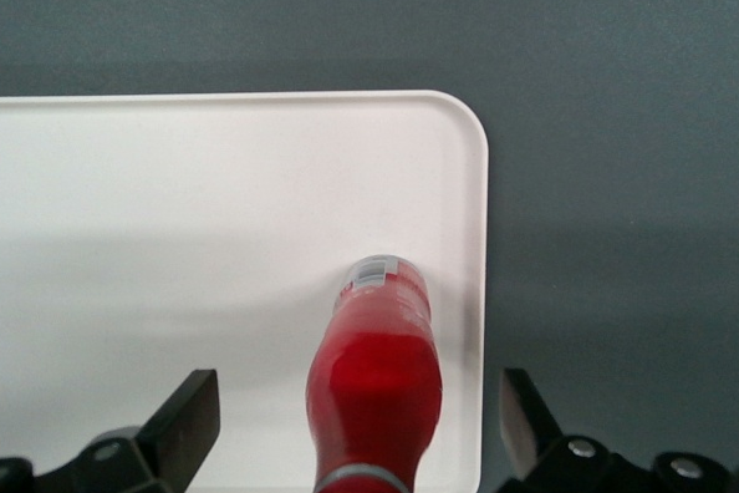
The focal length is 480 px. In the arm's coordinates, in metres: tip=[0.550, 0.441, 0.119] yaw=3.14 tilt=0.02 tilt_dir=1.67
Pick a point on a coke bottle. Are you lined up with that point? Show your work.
Coke bottle: at (376, 361)
Going straight down, the gripper lands at: (355, 378)
Offset right in the image ≈ 0.007 m
Offset up in the image ≈ 0.008 m
Image right, in the arm's axes = (cos(yaw), sin(yaw)) = (cos(3.14), sin(3.14)) = (-1.000, 0.002)
Image up, in the arm's axes = (-sin(yaw), cos(yaw)) = (-0.002, -1.000)
Move = offset right * image right + offset up * image up = 0.007 * (-1.000, 0.002) + 0.008 * (-0.002, -1.000) = (-0.007, -0.008) m
Goal = tip + move = (0.550, 0.441) + (-0.007, -0.008) = (0.543, 0.433) m
Distance to move = sqrt((-0.007)^2 + (-0.008)^2) = 0.011 m
Lined up (within 0.02 m)? 0.011 < 0.02, so yes
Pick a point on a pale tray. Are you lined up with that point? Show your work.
Pale tray: at (168, 199)
Going straight down, the gripper lands at: (355, 378)
Offset right in the image ≈ -0.116 m
Offset up in the image ≈ 0.045 m
Image right, in the arm's axes = (cos(yaw), sin(yaw)) = (cos(3.14), sin(3.14)) = (-1.000, 0.002)
Image up, in the arm's axes = (-sin(yaw), cos(yaw)) = (-0.002, -1.000)
Move = offset right * image right + offset up * image up = -0.116 * (-1.000, 0.002) + 0.045 * (-0.002, -1.000) = (0.116, -0.045) m
Goal = tip + move = (0.550, 0.441) + (0.116, -0.045) = (0.666, 0.396) m
Distance to move = sqrt(0.116^2 + (-0.045)^2) = 0.124 m
Lined up (within 0.02 m)? 0.124 >= 0.02, so no
